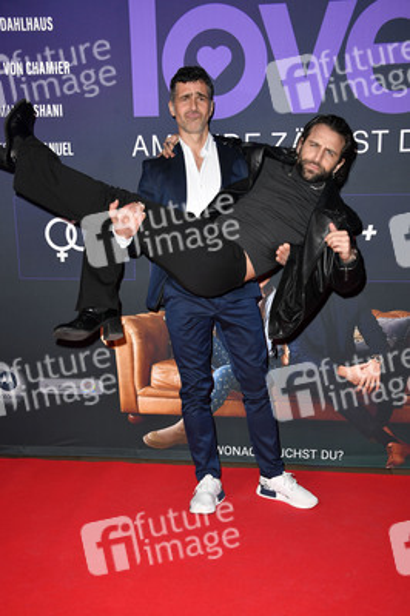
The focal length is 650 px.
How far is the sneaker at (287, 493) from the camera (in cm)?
287.4
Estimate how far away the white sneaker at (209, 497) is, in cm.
283.0
